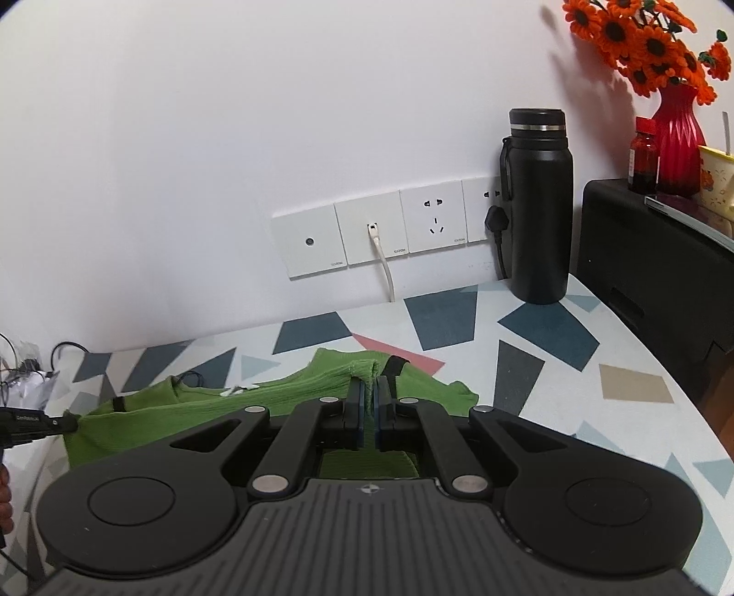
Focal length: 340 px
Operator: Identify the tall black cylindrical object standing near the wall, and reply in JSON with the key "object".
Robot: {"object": "insulated bottle"}
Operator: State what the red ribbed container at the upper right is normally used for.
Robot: It is a vase, normally used for holding and displaying flowers.
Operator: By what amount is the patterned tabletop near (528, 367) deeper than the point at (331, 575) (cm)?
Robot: 29 centimetres, approximately.
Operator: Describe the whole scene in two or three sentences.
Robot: A black gripper reaches over a surface patterned with blue, grey, pink and tan shapes, where a green garment lies spread out. A tall black bottle stands near a white wall with a row of outlet plates. On the right, a red vase of orange flowers and a few other items sit on top of a black box-like object.
